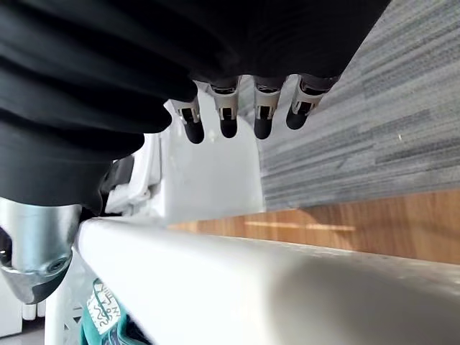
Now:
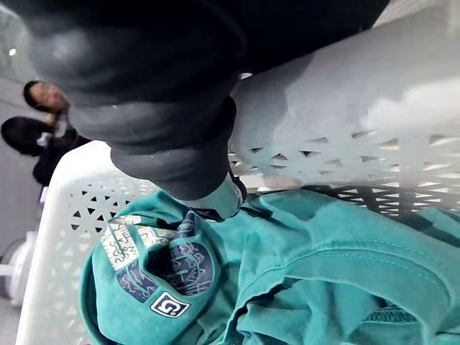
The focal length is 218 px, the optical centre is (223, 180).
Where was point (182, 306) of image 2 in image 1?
out of view
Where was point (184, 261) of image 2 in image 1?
out of view
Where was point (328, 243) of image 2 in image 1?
out of view
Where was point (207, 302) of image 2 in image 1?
out of view
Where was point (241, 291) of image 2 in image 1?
out of view
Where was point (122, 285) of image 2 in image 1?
out of view
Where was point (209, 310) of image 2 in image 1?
out of view
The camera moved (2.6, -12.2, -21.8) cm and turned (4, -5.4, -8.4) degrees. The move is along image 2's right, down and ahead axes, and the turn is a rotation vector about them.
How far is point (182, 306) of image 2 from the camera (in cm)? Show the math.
In image 1: out of view, so can't triangulate
Depth ≈ 15.0 cm
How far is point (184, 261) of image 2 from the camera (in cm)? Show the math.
In image 1: out of view, so can't triangulate
Depth ≈ 15.2 cm
